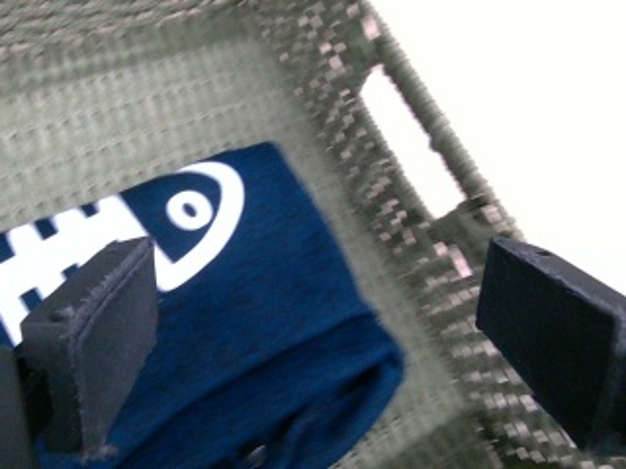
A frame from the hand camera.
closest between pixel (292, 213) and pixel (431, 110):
Pixel (431, 110).
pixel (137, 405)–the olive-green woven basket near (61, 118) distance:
18.8 cm.
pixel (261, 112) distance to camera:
29.7 cm.
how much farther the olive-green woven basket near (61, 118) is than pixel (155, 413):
5.9 cm.
